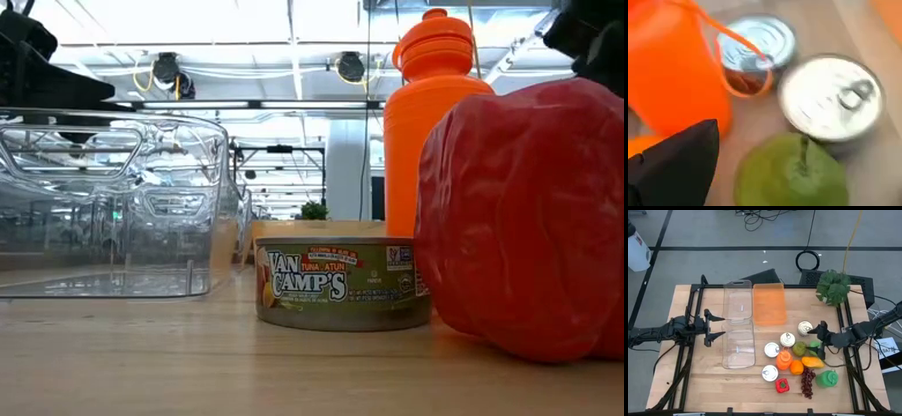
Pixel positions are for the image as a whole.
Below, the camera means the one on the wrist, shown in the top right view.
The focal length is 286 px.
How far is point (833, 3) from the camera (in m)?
0.371
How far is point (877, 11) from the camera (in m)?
0.356
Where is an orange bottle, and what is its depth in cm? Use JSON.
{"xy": [640, 35], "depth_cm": 15.4}
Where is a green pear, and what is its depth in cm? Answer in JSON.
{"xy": [791, 184], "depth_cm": 16.2}
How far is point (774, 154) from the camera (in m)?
0.177
